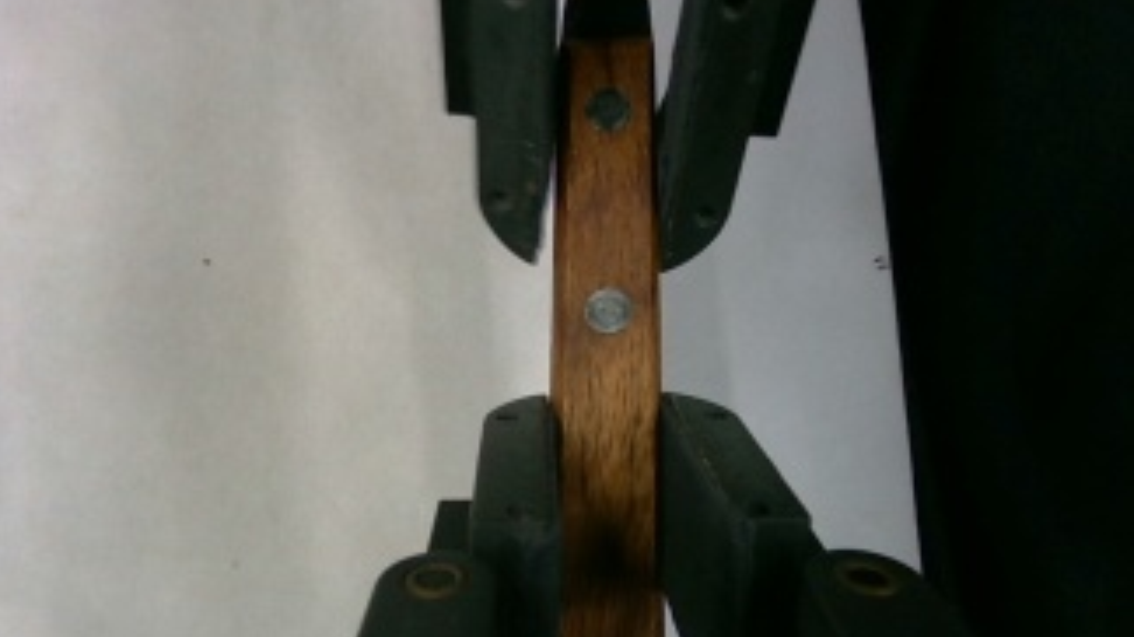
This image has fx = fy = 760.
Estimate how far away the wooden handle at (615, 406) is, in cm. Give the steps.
Real size ≈ 1.2 cm
Endpoints: (554, 406), (656, 406)
Size in pixels = 656 - 554 = 102 px
Distance = focal length × real size / size in pixels = 760 × 1.2 / 102 = 8.9 cm
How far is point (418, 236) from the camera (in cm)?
16.3
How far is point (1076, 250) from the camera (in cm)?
17.6
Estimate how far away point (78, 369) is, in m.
0.167
